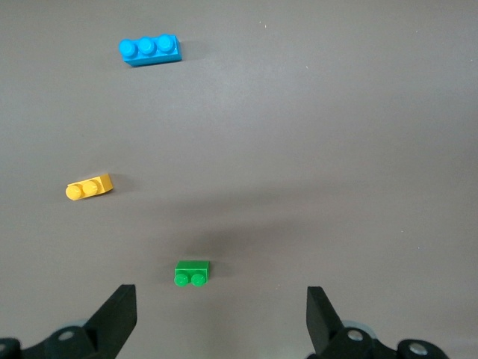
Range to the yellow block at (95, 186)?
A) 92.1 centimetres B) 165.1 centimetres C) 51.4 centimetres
C)
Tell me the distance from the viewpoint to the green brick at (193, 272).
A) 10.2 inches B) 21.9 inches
B)
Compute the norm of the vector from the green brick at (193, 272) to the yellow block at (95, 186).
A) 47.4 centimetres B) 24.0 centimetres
B)
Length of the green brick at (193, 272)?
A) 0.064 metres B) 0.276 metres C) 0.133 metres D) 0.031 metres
A)
